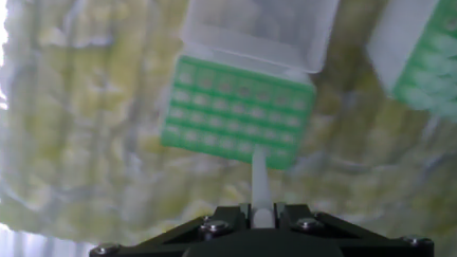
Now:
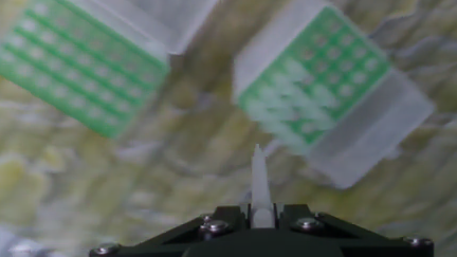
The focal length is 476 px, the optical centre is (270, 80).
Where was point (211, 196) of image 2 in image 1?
[386, 185]
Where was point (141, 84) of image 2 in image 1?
[295, 112]
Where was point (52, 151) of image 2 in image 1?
[230, 189]
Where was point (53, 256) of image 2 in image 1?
out of view
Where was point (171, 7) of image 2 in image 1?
[289, 23]
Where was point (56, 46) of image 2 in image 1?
[210, 105]
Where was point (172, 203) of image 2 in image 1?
[353, 204]
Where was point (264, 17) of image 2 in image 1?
out of view
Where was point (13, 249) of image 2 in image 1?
out of view
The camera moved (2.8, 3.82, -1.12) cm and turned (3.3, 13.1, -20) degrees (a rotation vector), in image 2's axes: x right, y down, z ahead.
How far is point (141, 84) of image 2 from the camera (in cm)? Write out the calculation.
In image 1: (295, 112)
Lens distortion: small
With the camera's turn undone = (295, 112) rotated by (-3.3, -13.1, 20) degrees = (170, 128)
Shift in y = 128 − 84 = 44 px
Pixels from centre = 128 − 80 = 48 px
Depth = (focal length × move down − pixels from centre × move ahead) ÷ shift = (476 × 3.82 − 48 × (-1.12)) ÷ 44 = (1818.32 − (-53.76)) ÷ 44 = 1872.08 ÷ 44 = 42.5 cm
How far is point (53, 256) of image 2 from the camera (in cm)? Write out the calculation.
In image 1: out of view, so can't triangulate
Estimated depth ≈ 62.4 cm
